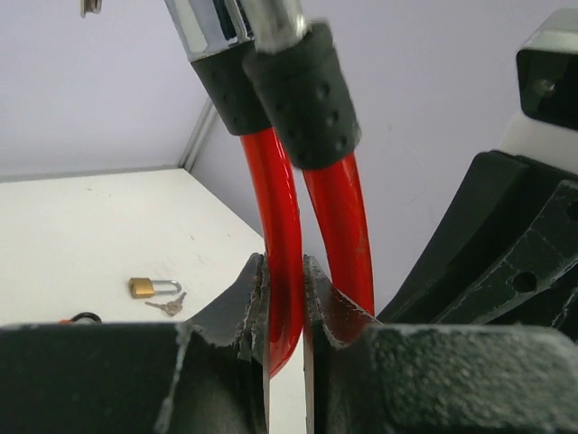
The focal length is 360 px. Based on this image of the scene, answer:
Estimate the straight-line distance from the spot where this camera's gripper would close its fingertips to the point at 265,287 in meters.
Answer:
0.040

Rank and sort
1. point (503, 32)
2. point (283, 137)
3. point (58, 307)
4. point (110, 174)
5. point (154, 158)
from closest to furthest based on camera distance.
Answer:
point (283, 137) → point (58, 307) → point (503, 32) → point (110, 174) → point (154, 158)

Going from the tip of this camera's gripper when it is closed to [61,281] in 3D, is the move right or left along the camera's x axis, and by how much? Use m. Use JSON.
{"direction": "left", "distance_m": 0.284}

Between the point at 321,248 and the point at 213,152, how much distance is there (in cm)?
34.8

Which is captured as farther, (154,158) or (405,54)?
(154,158)

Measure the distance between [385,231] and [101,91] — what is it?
1.850ft

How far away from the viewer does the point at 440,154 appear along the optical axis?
2.041 feet

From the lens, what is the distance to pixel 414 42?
61.1cm

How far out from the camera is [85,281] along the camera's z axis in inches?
17.96

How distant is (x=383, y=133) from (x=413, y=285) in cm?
55.4

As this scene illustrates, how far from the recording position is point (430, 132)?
624 mm

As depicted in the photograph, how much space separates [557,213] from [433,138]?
529mm

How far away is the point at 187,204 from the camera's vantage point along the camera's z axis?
0.727m

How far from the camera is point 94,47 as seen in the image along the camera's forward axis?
20.82 inches

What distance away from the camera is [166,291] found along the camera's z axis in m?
0.511

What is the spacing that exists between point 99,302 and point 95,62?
1.209 ft

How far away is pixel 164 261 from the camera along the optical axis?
22.07 inches

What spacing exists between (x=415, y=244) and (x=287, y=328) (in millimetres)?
597

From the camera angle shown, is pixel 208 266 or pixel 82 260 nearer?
pixel 82 260

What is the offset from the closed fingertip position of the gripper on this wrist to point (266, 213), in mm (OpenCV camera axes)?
(-7, -20, -40)

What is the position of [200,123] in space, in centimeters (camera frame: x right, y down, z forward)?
(-20.8, -22.8, 83.0)

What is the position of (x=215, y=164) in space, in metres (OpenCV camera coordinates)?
(-0.179, -0.136, 0.855)

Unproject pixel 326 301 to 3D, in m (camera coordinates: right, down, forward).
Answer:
(0.010, 0.021, 0.093)

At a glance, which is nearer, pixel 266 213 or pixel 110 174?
pixel 266 213

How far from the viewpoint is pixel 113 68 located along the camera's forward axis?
573 millimetres

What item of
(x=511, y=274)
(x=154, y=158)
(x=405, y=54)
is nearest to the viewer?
(x=511, y=274)

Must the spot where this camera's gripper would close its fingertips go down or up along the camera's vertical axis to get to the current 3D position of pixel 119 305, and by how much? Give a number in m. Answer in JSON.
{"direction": "down", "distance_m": 0.091}
